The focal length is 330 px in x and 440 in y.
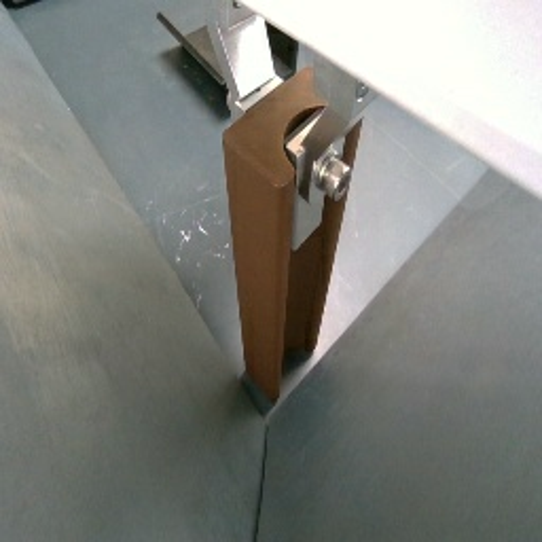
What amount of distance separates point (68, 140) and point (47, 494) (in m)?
0.242

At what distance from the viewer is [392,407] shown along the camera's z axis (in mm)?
169

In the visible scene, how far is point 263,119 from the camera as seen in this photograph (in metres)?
0.115

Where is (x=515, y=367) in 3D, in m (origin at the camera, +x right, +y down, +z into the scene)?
(0.114, 0.033, 0.149)

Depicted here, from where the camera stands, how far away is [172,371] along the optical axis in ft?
0.623

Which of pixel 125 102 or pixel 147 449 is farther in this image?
pixel 125 102

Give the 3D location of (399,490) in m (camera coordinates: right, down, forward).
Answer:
(0.056, 0.068, 0.136)

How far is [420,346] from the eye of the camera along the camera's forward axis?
19.1 cm

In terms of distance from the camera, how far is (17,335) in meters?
0.145

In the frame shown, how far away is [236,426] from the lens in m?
0.195

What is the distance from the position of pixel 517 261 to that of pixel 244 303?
170 mm

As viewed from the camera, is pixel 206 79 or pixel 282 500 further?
pixel 206 79

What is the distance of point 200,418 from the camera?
181 mm

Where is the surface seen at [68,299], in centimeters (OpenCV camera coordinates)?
(-10.5, 1.1, 17.5)

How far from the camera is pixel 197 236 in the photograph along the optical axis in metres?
0.285

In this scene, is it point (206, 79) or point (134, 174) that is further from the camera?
point (206, 79)

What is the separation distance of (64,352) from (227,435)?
0.294 feet

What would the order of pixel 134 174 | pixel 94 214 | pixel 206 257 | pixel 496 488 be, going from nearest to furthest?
pixel 496 488 → pixel 94 214 → pixel 206 257 → pixel 134 174

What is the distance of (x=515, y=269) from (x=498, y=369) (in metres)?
0.070

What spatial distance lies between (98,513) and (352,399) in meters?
0.132

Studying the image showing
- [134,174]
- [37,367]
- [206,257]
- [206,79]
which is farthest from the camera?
[206,79]

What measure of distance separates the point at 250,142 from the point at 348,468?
0.121 metres

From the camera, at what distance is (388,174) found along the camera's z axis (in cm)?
32.5
